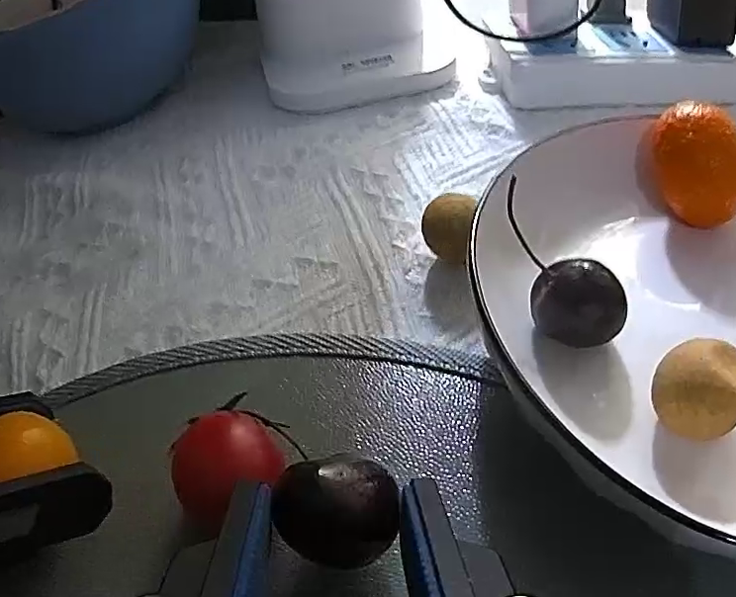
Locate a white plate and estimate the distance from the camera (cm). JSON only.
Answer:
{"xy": [599, 481], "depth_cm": 11.7}

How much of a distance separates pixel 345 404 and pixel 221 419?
0.142ft

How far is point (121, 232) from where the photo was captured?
24.3 cm

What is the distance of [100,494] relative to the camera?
128 mm

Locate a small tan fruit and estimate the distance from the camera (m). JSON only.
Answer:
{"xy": [448, 226], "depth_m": 0.198}

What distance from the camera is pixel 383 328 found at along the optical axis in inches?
7.58

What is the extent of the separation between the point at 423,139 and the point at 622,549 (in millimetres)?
195

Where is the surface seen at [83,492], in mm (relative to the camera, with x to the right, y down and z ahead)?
(-65, 44, 125)

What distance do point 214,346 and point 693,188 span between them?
0.170m

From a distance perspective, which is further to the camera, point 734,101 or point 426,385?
point 734,101

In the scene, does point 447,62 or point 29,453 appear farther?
point 447,62

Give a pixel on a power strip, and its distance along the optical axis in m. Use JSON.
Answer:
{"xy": [639, 71], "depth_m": 0.263}

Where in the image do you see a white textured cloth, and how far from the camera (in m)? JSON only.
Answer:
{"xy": [105, 244], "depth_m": 0.240}

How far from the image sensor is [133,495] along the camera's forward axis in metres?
0.155

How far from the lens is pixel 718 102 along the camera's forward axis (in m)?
0.272

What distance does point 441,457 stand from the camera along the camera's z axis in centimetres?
15.5

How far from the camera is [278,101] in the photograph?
0.986 feet

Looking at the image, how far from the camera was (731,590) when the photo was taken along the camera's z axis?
116 mm

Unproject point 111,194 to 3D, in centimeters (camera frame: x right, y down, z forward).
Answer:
(-11.9, -5.0, 26.5)

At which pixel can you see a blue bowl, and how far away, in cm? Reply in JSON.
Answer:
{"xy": [85, 56], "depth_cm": 26.1}

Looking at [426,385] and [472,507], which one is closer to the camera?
[472,507]

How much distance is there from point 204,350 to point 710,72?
0.899 feet
